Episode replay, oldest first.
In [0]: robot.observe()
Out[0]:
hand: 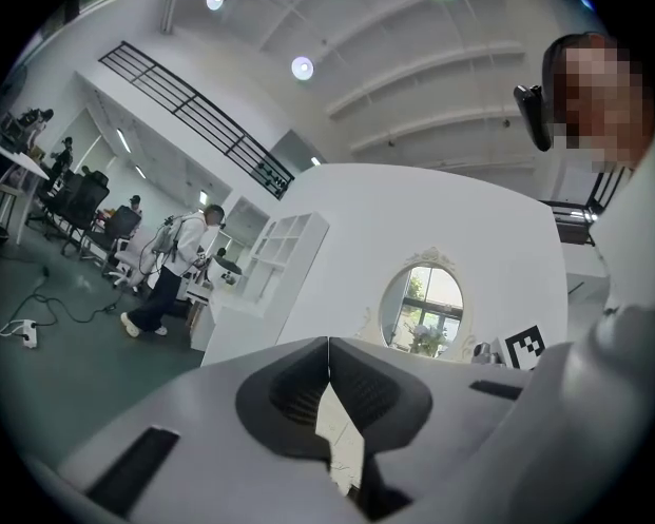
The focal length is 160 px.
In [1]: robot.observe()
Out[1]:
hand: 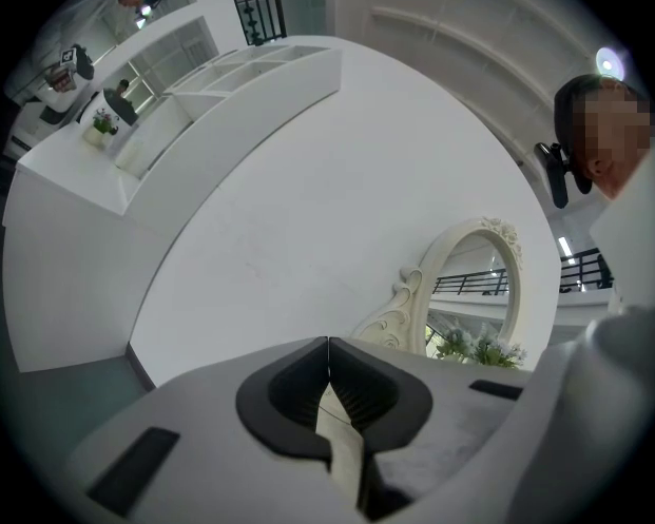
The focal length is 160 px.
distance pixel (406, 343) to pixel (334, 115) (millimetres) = 945
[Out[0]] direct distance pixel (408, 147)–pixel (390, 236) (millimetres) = 4318
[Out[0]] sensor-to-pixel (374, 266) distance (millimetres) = 1111
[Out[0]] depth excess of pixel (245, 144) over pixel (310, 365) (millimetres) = 2657
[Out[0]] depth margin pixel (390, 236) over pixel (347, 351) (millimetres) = 1051
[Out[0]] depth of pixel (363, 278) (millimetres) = 1125
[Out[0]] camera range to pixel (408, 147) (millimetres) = 3604
